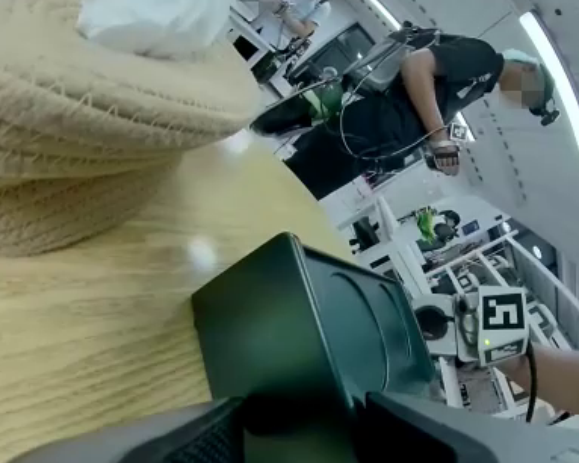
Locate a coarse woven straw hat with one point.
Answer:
(11, 105)

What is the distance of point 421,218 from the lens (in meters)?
0.955

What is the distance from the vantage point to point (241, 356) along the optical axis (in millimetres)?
114

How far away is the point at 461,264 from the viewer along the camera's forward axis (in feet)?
8.147

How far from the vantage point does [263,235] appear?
25.8cm

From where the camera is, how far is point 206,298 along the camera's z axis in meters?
0.142

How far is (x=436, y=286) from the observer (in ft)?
8.646

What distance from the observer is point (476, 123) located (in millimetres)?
3409

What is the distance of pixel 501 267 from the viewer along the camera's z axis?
2059mm
